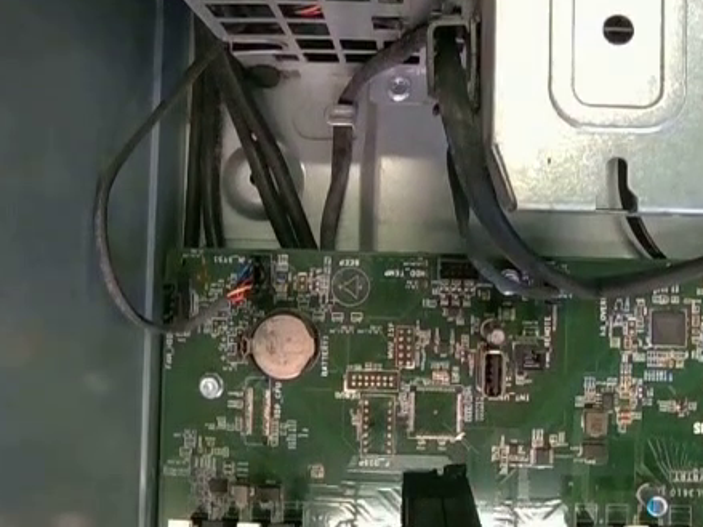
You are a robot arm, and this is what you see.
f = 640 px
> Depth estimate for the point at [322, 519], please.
I'd estimate 20.7 centimeters.
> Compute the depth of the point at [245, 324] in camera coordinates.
Approximately 20.9 centimeters.
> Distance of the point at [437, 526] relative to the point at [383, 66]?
They're about 13.4 centimeters apart.
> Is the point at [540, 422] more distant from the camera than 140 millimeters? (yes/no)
Yes
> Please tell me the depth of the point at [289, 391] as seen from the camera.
It's roughly 20.8 centimeters from the lens.
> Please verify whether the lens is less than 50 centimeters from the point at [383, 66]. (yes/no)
Yes
